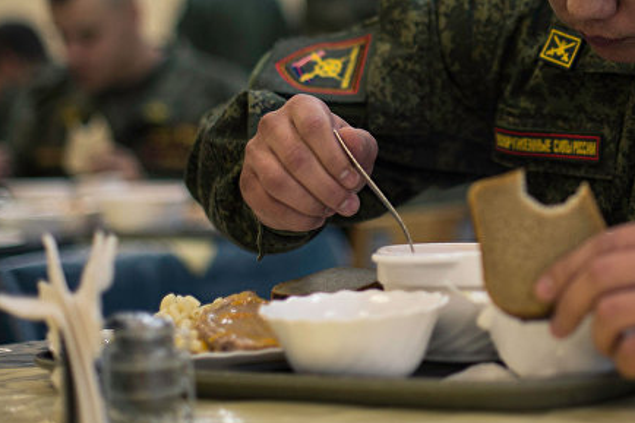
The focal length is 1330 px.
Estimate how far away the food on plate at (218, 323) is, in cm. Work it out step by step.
Edges: (161, 301), (279, 347)
Physical size ≈ 10.4 cm
Apparent size = √((279 - 161)² + (347 - 301)²) = 127 px
Depth = focal length · physical size / apparent size = 1330 · 10.4 / 127 = 108.9 cm
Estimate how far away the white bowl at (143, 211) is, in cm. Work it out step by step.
Edges: (85, 204), (192, 206)
Physical size ≈ 19.8 cm
Apparent size = √((192 - 85)² + (206 - 204)²) = 107 px
Depth = focal length · physical size / apparent size = 1330 · 19.8 / 107 = 246.1 cm
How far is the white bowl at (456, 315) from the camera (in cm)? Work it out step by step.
Edges: (375, 252), (496, 358)
Physical size ≈ 12.7 cm
Apparent size = √((496 - 375)² + (358 - 252)²) = 161 px
Depth = focal length · physical size / apparent size = 1330 · 12.7 / 161 = 104.9 cm
